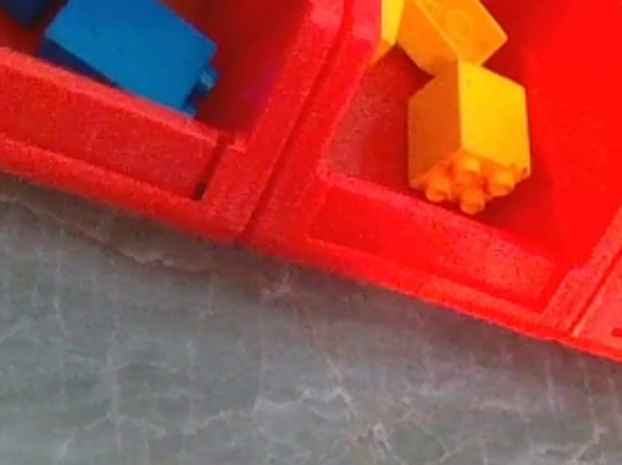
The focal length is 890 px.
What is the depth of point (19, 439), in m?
0.220
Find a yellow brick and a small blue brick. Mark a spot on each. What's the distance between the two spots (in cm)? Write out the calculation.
Yellow brick: pixel (468, 140), depth: about 30.1 cm
Small blue brick: pixel (113, 32), depth: about 23.4 cm
Offset across the image: about 10.2 cm
Depth offset = 30.1 - 23.4 = 6.7 cm
Straight-line distance = sqrt(offset across the image^2 + depth offset^2) = sqrt(10.2^2 + 6.7^2) = 12.2 cm
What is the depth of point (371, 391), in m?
0.286
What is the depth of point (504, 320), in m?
0.289
